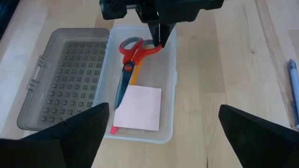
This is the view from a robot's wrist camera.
Is pixel column 202, row 159 nearer to the point the photo was taken from than pixel column 37, row 46? Format: JSON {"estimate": true}
Is the red-handled scissors at column 133, row 58 nearer to the point the photo was taken from than pixel column 58, row 130? Format: JSON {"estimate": false}
Is pixel column 59, row 53 nearer to the point the photo was taken from than the pink square eraser at column 138, row 108? Format: JSON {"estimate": false}
